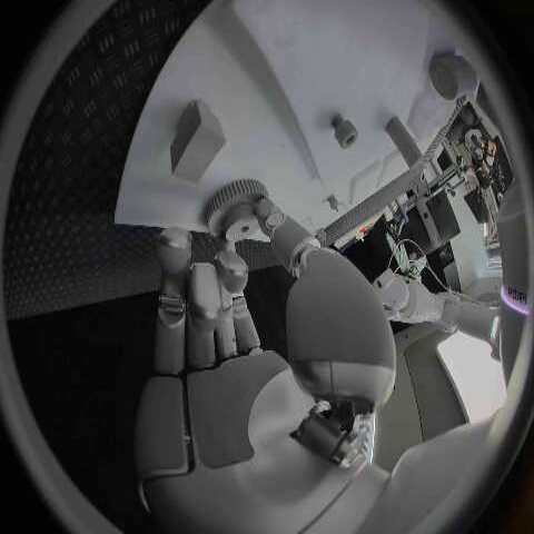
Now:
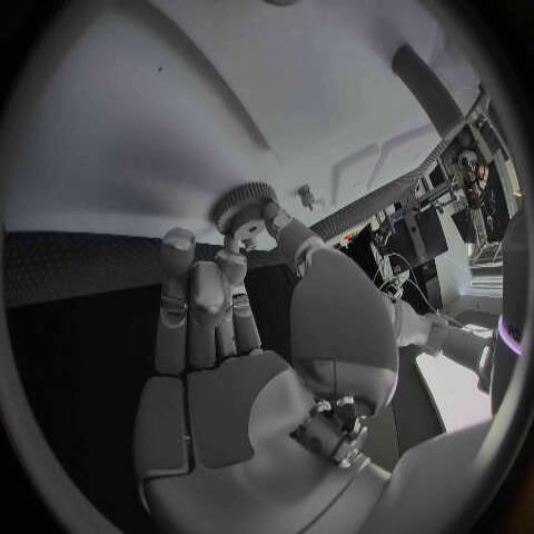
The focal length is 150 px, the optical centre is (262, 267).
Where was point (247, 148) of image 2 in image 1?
[305, 179]
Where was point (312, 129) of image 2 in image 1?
[341, 167]
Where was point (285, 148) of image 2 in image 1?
[327, 179]
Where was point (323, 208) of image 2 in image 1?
[343, 208]
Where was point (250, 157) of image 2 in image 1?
[305, 183]
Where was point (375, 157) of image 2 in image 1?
[379, 168]
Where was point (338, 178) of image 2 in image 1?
[354, 186]
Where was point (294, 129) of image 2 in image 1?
[333, 170]
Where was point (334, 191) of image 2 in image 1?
[351, 195]
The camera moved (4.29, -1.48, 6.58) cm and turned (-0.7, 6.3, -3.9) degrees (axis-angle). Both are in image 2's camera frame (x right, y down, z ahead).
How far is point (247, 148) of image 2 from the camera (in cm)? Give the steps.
Match in image 1: (305, 179)
Lens distortion: too large to triangulate
Depth ≈ 8.0 cm
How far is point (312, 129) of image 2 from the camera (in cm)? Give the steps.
Match in image 1: (341, 167)
Lens distortion: too large to triangulate
Depth ≈ 6.8 cm
